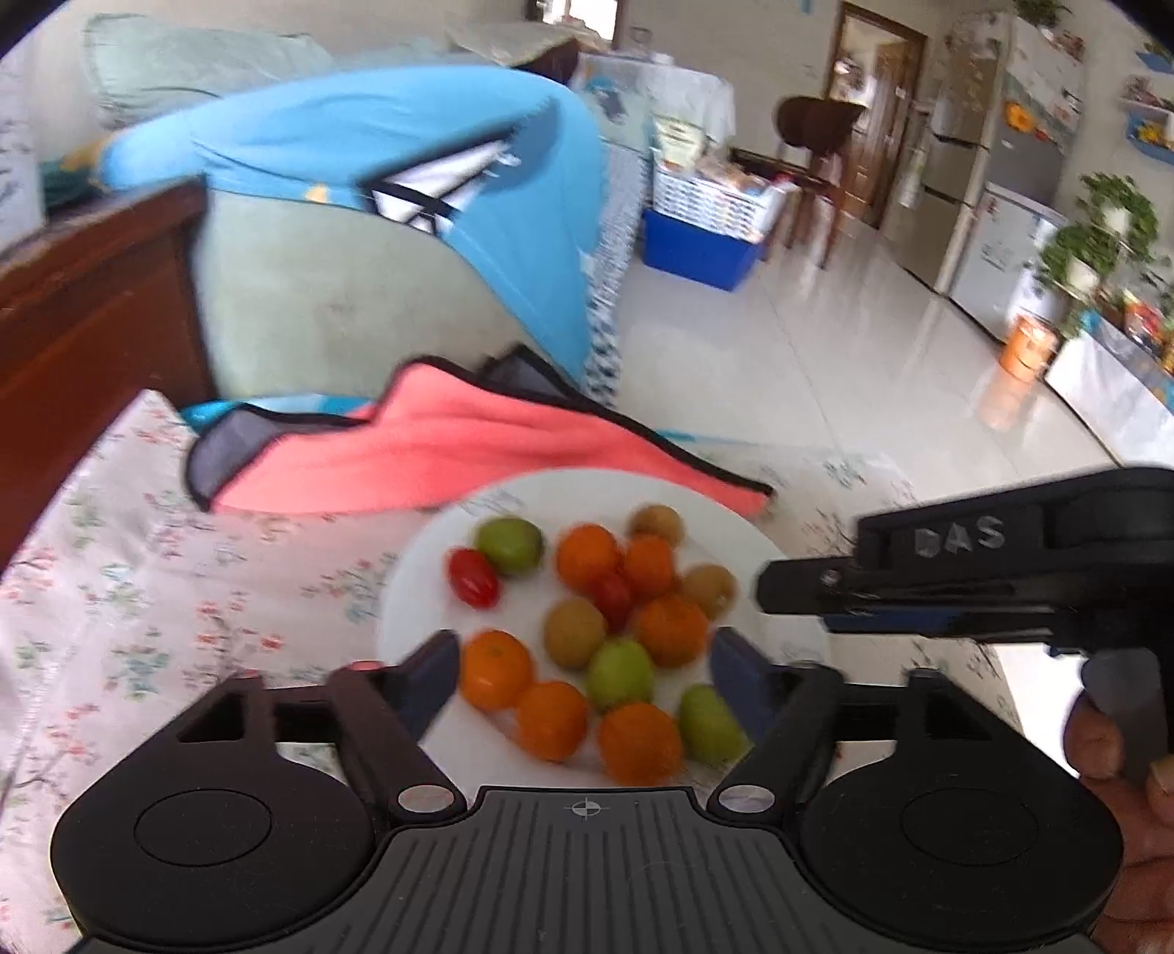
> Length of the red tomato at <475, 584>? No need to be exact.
30 mm
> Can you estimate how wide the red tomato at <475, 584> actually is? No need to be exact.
20 mm
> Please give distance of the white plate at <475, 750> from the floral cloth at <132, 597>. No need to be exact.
211 mm
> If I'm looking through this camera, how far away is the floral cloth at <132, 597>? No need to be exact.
217 mm
